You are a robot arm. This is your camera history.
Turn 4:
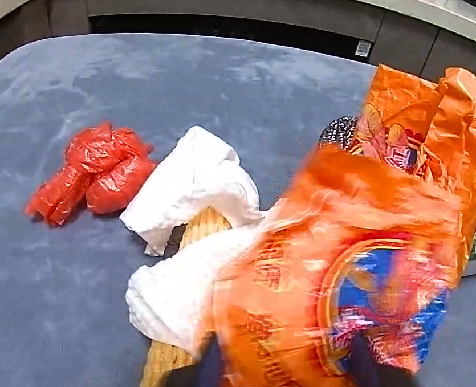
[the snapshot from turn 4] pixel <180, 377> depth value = 84 millimetres
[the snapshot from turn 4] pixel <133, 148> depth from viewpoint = 202 millimetres
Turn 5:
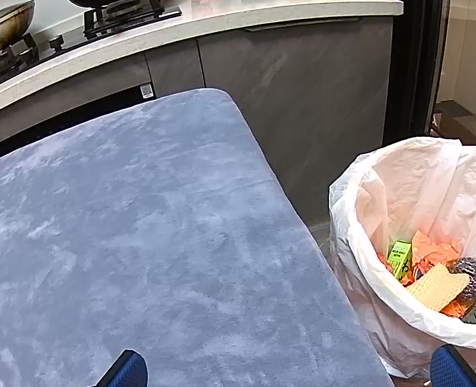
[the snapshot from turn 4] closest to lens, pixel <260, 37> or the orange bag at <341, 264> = The orange bag at <341, 264>
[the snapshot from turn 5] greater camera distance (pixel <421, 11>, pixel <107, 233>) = Pixel <421, 11>
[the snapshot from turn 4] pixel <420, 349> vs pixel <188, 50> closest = Pixel <420, 349>
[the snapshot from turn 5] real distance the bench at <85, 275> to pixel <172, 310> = 93 millimetres
